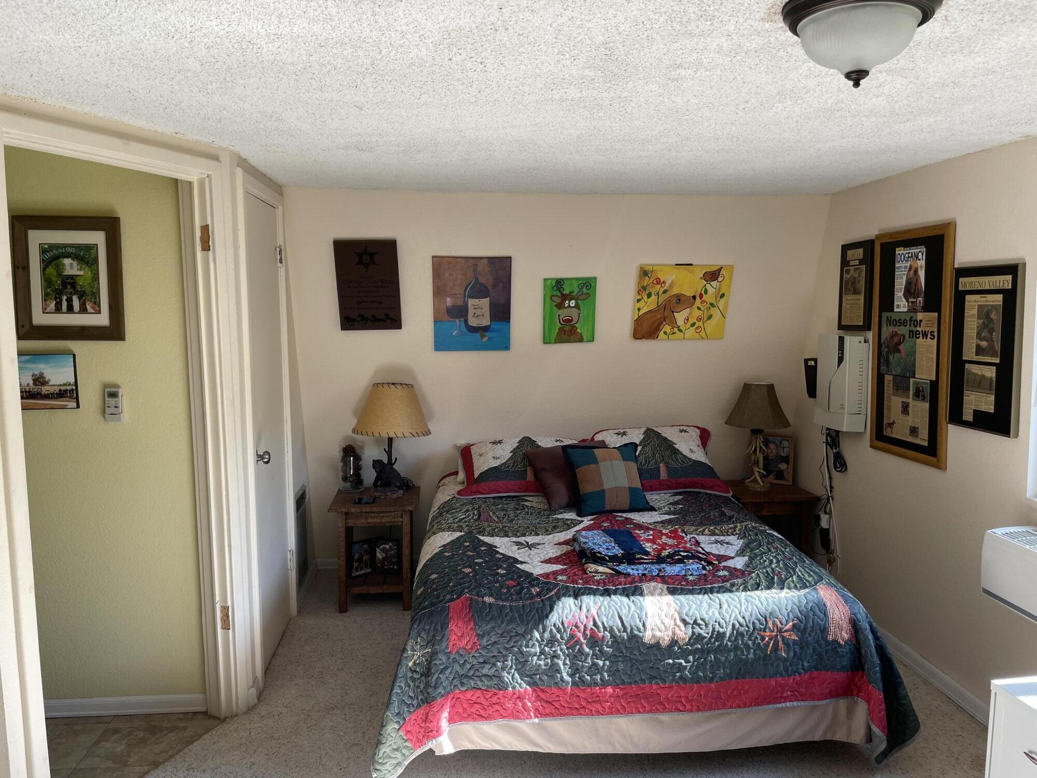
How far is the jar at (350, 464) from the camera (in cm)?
424.8
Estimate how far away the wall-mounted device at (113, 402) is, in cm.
281.6
